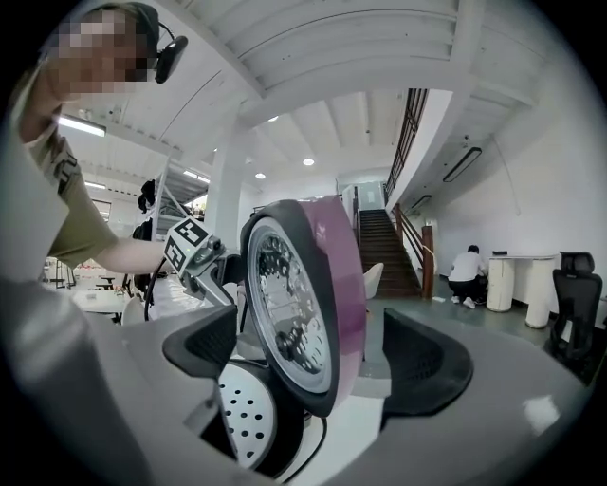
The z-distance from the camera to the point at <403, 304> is 1.96 meters.
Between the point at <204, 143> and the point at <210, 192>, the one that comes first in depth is the point at <210, 192>.
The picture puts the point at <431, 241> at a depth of 1.99 meters.
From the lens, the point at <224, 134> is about 1.22 meters away.
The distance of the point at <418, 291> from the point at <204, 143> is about 4.36 meters.
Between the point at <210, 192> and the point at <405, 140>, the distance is 3.90 meters.
